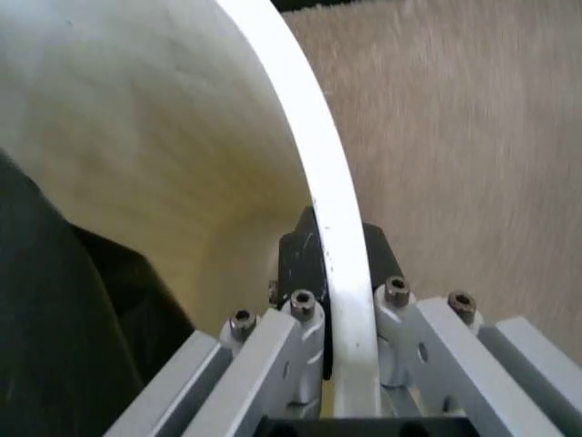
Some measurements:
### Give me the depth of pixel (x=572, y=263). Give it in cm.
34.0 centimeters, roughly.

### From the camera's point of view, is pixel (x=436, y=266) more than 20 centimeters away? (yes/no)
Yes.

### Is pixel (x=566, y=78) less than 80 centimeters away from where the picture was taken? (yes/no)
Yes.

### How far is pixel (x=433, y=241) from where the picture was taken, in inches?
14.4 inches, roughly.

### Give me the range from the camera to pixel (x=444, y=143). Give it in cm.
Estimated at 37.8 centimeters.

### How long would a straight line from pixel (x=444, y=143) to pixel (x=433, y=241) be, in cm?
Estimated: 9.7 centimeters.

